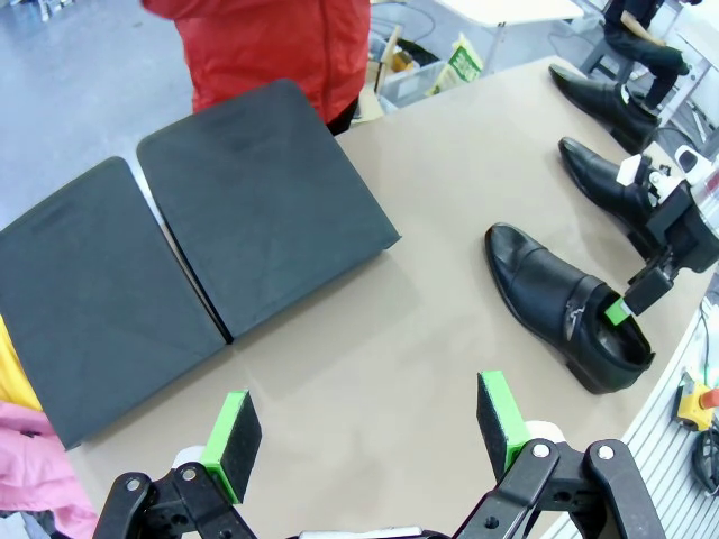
When the spot at column 608, row 80 and the spot at column 566, row 292 are compared by distance to the camera, the closer is the spot at column 566, row 292.
When the spot at column 419, row 96 and the spot at column 226, row 270 are compared by distance to the camera, the closer is the spot at column 226, row 270.
When the spot at column 42, row 332 and the spot at column 370, row 198 are compared by distance to the camera, the closer is the spot at column 42, row 332.
